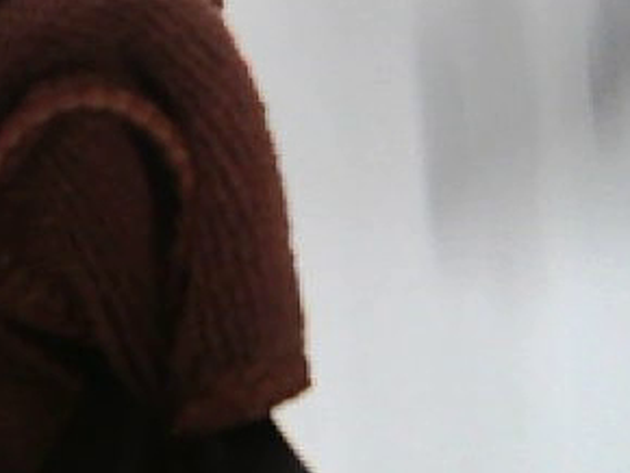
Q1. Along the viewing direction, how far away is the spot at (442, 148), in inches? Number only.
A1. 11.6

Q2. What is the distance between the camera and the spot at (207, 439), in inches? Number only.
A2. 3.9

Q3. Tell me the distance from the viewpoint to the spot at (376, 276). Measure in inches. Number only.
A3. 11.0

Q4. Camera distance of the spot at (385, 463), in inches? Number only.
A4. 11.2

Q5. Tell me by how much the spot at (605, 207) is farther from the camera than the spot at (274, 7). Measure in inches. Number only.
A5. 3.8

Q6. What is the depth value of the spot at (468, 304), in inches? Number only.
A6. 12.0

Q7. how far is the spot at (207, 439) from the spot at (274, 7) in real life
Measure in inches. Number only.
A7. 6.6

